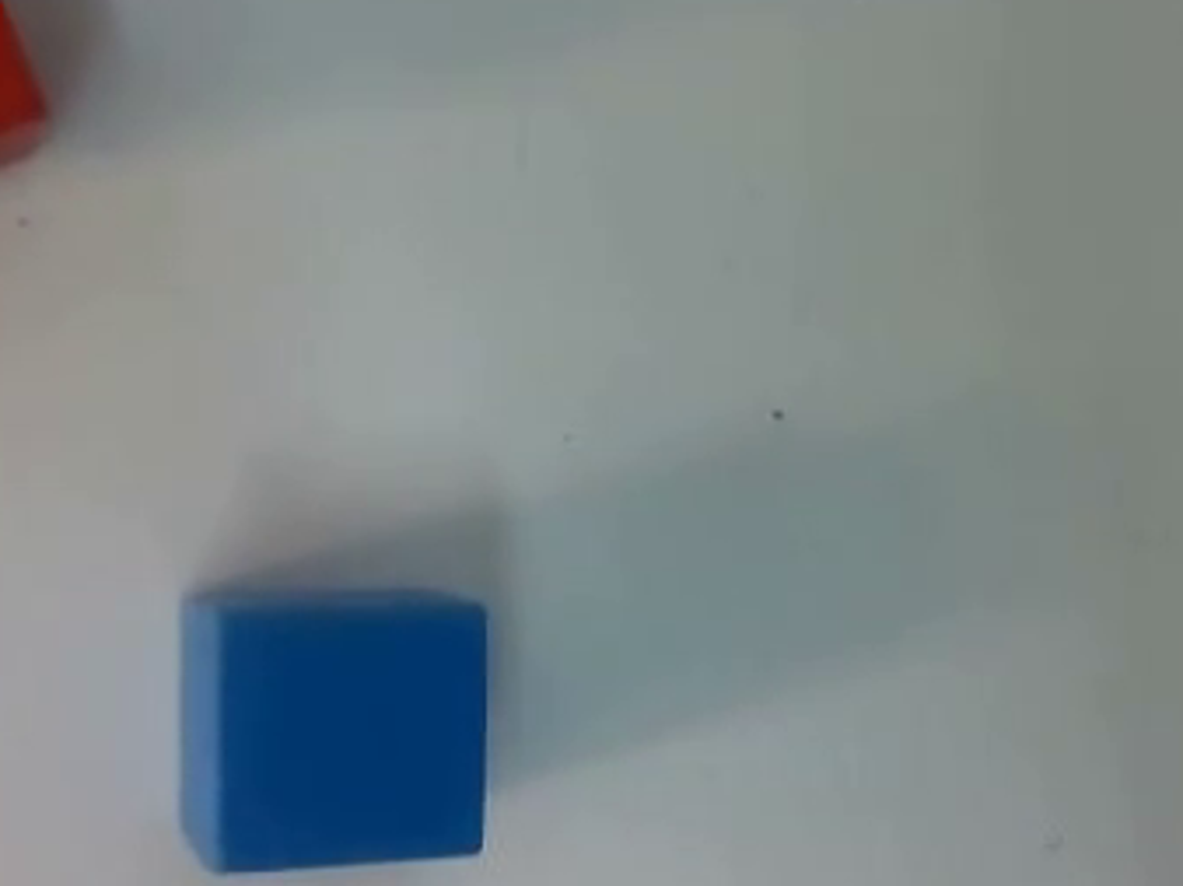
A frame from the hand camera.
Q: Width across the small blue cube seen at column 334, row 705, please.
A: Somewhere near 3.3 centimeters.
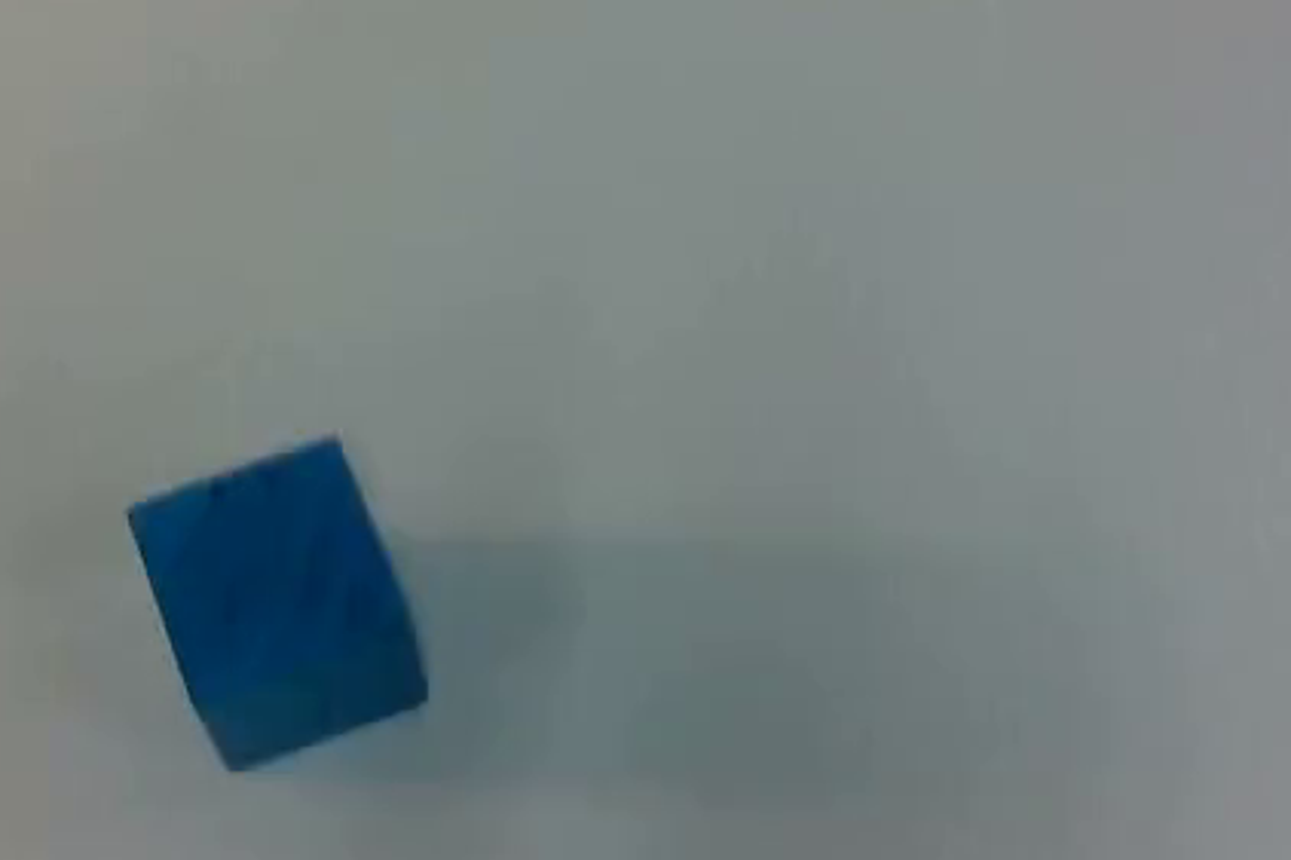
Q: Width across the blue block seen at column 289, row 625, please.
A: Somewhere near 4.7 centimeters.
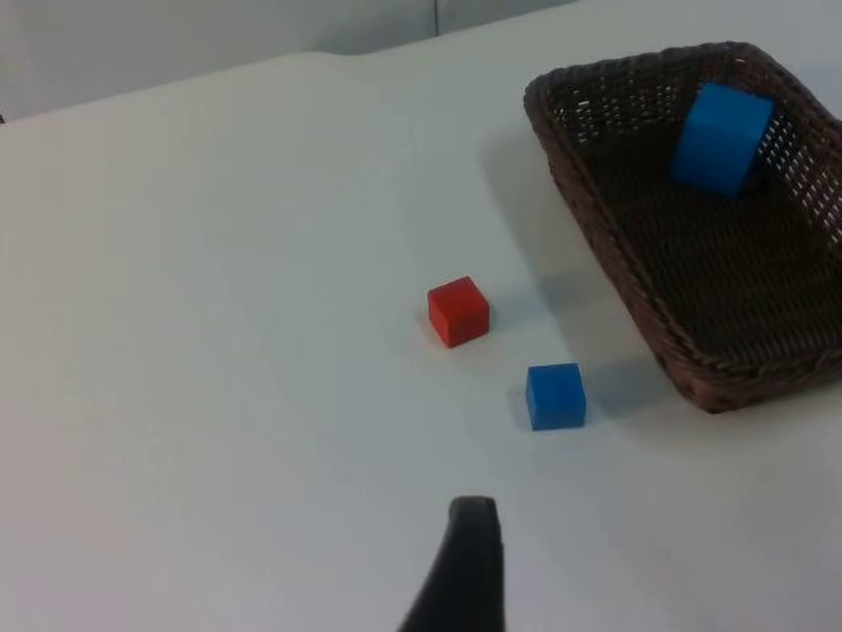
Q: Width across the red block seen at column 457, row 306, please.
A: Somewhere near 3.7 centimeters.
